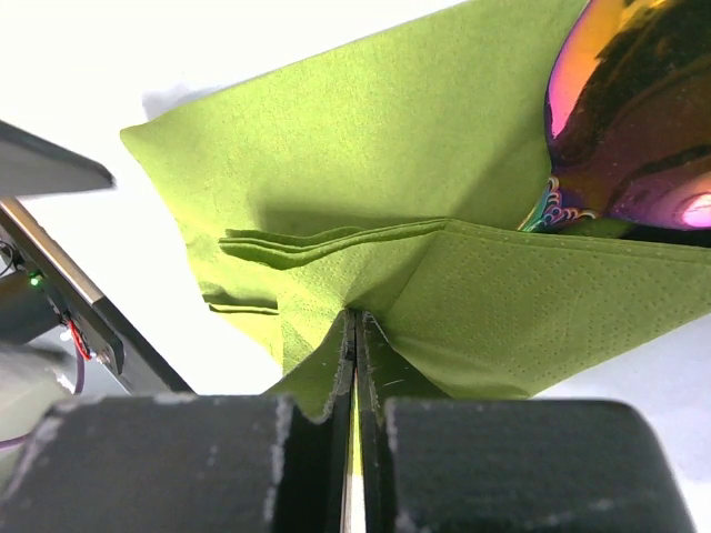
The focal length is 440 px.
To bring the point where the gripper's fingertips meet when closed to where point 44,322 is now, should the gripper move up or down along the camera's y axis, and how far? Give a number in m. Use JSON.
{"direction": "down", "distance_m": 0.037}

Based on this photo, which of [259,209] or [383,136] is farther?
[259,209]

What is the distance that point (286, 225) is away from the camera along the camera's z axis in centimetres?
16.2

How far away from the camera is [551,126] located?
86 millimetres

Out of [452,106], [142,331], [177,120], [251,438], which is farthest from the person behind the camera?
[142,331]

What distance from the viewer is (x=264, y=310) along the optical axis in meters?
0.194

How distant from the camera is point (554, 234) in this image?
10.3 cm

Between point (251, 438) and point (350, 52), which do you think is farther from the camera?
point (350, 52)

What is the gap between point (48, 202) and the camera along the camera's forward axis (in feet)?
1.074

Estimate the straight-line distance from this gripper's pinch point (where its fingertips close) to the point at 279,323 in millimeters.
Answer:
52

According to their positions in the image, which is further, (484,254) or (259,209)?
(259,209)

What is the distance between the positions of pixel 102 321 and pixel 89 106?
0.253 meters

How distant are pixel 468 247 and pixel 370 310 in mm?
46

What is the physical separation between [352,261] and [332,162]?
0.104 feet

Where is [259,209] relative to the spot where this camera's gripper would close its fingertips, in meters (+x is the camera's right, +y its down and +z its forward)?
(-0.035, -0.039, 0.016)

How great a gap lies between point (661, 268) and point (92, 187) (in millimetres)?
189

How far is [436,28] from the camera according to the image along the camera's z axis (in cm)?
9.8

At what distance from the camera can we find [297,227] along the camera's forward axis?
15.9 centimetres

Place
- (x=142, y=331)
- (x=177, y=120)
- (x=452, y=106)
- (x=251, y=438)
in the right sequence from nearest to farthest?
(x=251, y=438) < (x=452, y=106) < (x=177, y=120) < (x=142, y=331)

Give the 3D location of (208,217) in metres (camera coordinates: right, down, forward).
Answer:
(-0.062, -0.022, 0.185)

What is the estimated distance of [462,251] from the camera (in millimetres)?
121

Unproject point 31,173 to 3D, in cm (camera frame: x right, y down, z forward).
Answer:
(-12.0, -3.5, 16.1)

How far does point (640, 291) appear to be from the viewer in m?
0.098

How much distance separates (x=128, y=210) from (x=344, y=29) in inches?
7.24

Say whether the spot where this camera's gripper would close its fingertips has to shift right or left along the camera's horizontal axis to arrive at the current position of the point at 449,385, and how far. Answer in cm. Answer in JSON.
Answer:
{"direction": "right", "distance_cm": 3.3}

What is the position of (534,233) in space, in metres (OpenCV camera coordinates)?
(0.044, -0.008, 0.105)

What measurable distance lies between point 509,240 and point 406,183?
34mm
